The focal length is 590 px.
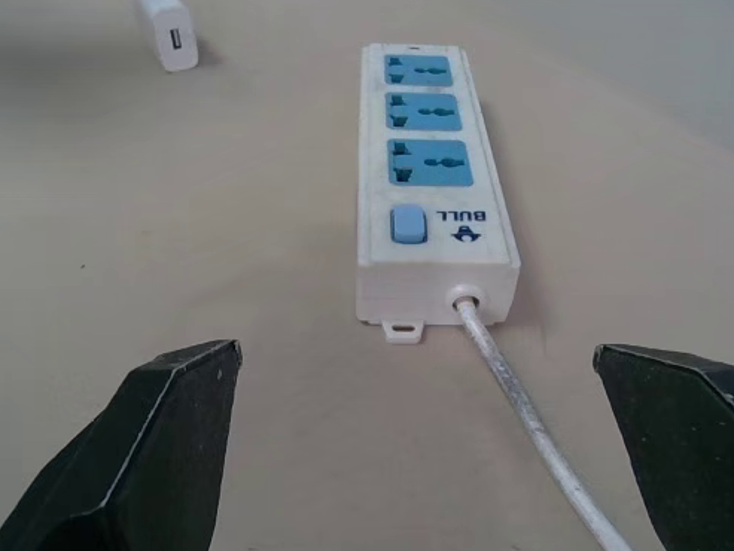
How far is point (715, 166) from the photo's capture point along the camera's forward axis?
0.32 meters

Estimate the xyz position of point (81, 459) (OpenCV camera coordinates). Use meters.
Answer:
(-0.031, 0.020, 0.062)

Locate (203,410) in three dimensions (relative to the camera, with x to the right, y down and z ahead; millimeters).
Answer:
(-23, 19, 84)

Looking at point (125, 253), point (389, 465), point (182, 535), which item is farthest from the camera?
point (125, 253)

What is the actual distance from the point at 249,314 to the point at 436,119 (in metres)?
0.12

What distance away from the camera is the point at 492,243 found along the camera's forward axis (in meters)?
0.20

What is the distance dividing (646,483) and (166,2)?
352 mm

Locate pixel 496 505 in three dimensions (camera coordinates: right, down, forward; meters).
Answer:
(0.041, 0.073, 0.181)

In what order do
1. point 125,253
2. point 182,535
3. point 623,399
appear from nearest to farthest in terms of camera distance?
point 182,535, point 623,399, point 125,253

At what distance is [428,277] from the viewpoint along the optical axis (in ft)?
0.66

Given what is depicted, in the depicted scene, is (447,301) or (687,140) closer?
(447,301)

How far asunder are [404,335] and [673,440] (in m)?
0.14

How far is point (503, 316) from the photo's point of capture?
0.21m

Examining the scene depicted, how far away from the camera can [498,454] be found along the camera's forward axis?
0.19 m

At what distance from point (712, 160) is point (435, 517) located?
0.855 ft

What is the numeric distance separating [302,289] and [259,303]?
19 mm

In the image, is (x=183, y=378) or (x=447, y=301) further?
(x=447, y=301)

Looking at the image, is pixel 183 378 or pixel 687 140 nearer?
pixel 183 378

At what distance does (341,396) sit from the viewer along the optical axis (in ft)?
0.69

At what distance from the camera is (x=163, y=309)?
238 millimetres

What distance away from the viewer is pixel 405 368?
0.716 ft

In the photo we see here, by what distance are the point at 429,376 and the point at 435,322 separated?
0.02 meters

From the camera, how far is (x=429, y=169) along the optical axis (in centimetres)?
23.4
